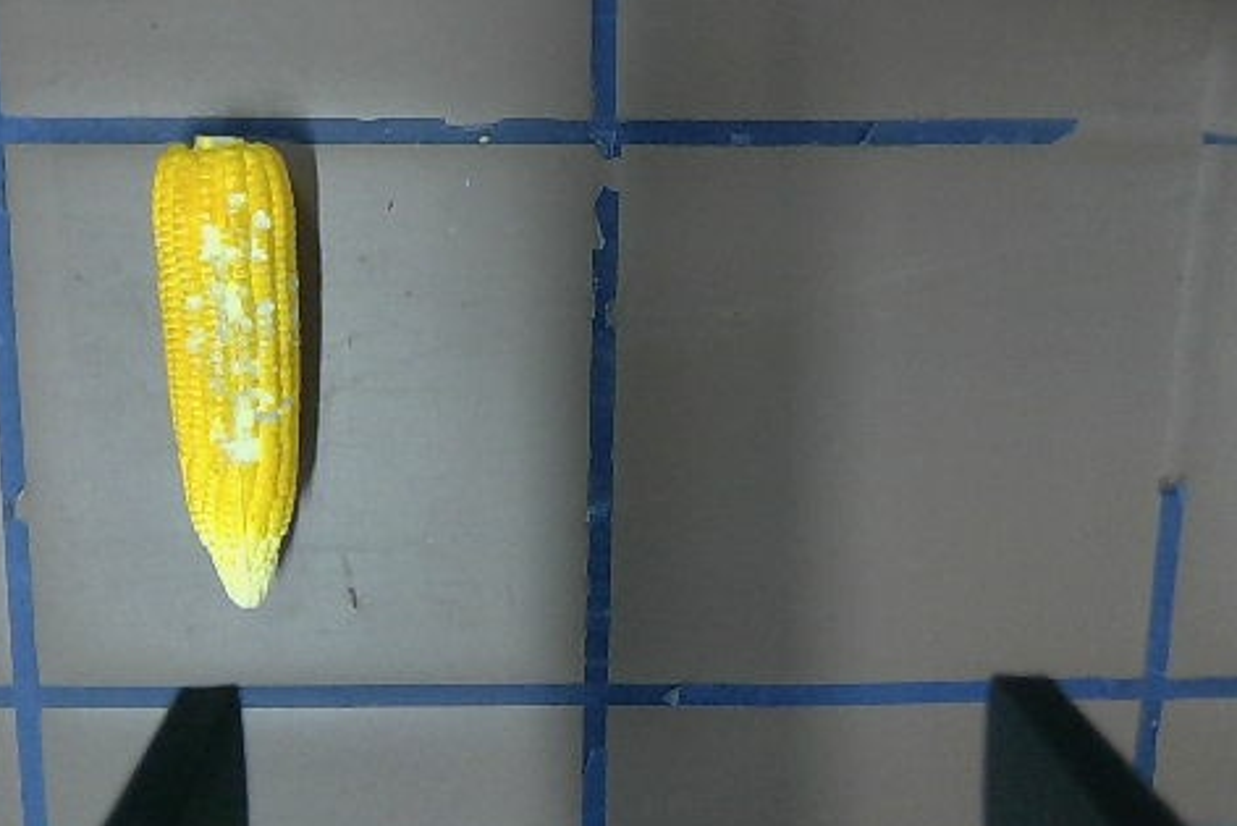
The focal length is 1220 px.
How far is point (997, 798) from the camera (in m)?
0.14
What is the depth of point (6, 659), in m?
0.51
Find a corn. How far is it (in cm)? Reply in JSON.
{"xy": [221, 190], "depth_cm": 42.9}
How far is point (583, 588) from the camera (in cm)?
50.9
